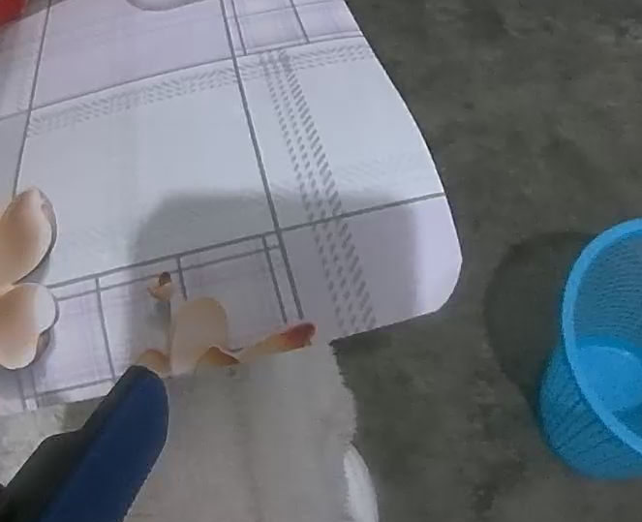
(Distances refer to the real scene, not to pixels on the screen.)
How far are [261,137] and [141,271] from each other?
0.226 feet

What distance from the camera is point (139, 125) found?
0.753ft

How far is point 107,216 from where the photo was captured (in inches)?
8.10

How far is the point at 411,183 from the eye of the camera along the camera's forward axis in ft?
0.691

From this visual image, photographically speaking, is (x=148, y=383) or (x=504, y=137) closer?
(x=148, y=383)

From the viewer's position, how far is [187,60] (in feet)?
0.824

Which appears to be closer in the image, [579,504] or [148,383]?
[148,383]

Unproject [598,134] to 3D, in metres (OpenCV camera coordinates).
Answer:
(0.438, -0.198, 0.855)

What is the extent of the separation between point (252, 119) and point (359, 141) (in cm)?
4.4

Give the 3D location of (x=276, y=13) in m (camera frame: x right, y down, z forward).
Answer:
(-0.024, -0.118, 0.270)

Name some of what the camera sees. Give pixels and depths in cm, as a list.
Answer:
- grey floor (589, 77): 92.5 cm

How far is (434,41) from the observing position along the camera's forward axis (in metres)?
0.973

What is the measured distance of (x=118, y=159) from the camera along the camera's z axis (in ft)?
0.720

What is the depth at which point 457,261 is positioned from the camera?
0.206m

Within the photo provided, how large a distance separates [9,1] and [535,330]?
639 mm

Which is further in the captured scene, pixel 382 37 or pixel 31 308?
pixel 382 37

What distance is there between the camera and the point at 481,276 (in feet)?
2.382

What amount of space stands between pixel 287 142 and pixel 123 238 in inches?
2.77
